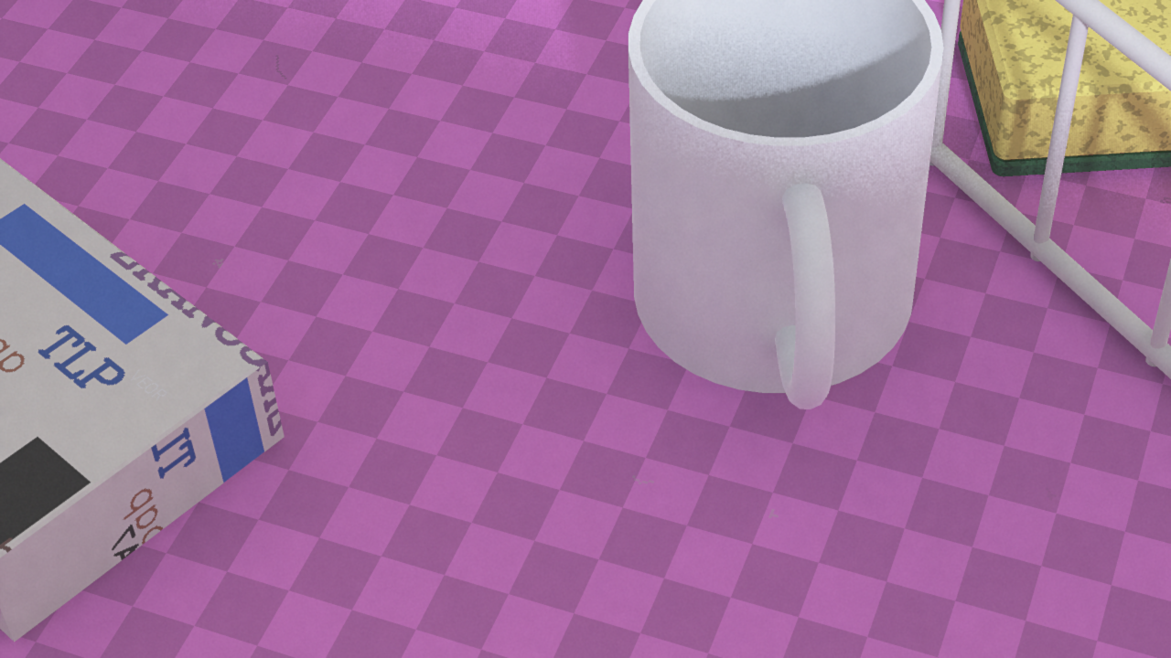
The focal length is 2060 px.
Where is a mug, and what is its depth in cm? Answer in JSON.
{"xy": [779, 190], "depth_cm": 51.2}
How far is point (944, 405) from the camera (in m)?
0.564
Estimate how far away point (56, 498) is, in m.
0.510
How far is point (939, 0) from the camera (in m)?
0.682
